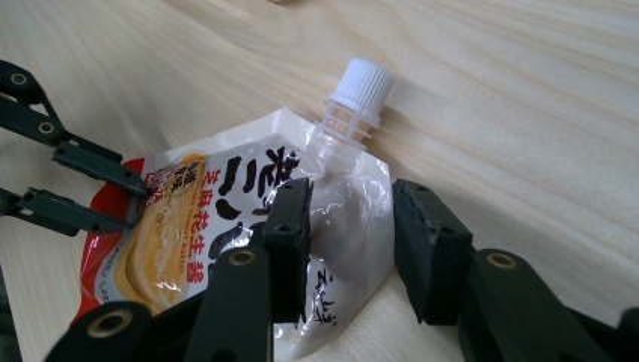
Next: pixel (439,272) or the white screw cap @ (362,85), which is closer to the camera?
pixel (439,272)
please estimate depth for pixel (356,217)
Give it in millimetres. Roughly is fine. Just the number.
106
Depth reading at pixel (232,199) (millimetres)? Roughly is fine. Just the number.
129
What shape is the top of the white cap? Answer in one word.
Round
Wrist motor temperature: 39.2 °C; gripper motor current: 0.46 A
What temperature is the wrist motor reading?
39.2 °C
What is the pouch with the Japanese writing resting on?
The pouch is lying on a light wood-grain surface.
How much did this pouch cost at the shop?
Can't tell from the photo.
